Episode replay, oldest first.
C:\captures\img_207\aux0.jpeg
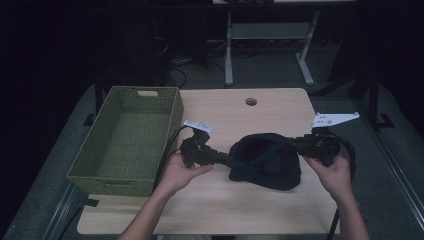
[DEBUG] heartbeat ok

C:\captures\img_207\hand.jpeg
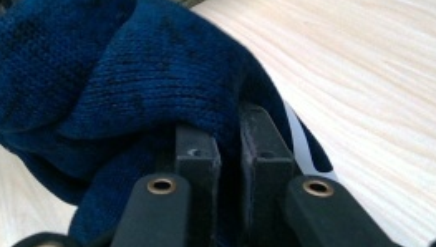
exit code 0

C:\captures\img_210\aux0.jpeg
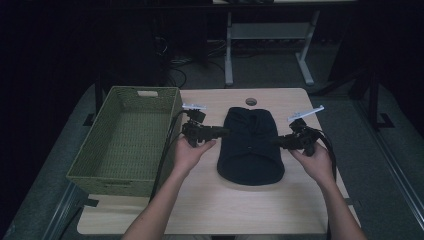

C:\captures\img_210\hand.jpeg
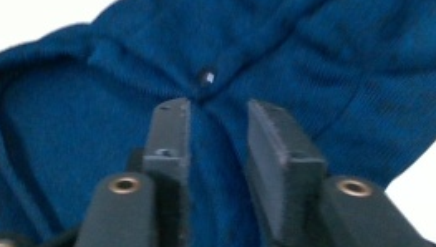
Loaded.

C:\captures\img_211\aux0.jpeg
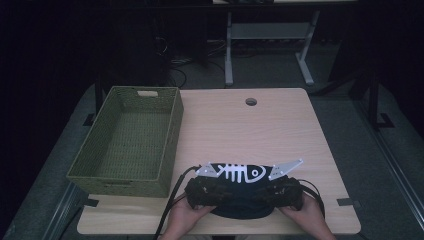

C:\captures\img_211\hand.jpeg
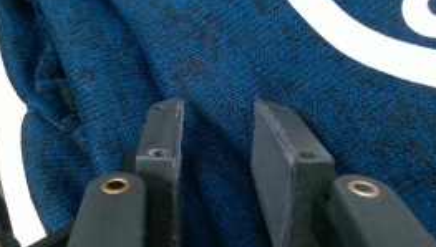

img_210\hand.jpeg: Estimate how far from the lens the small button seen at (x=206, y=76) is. About 8.2 inches
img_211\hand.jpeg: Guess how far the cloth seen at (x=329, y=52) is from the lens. About 4.1 inches
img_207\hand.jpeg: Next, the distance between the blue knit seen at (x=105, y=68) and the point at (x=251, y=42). About 12.9 inches
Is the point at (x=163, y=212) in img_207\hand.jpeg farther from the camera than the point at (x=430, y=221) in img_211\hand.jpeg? No
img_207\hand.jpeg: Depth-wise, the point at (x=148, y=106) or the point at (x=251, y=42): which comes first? The point at (x=148, y=106)
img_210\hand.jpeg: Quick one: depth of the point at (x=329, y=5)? About 8.3 inches
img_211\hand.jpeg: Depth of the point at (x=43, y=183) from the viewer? About 4.0 inches
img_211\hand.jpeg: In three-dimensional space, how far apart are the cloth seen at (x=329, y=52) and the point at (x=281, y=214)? About 2.0 inches
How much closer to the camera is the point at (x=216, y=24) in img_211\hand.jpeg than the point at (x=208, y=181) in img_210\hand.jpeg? 3.2 inches
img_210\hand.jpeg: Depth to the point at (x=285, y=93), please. About 8.0 inches
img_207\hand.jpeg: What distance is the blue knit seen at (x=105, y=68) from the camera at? About 3.9 inches
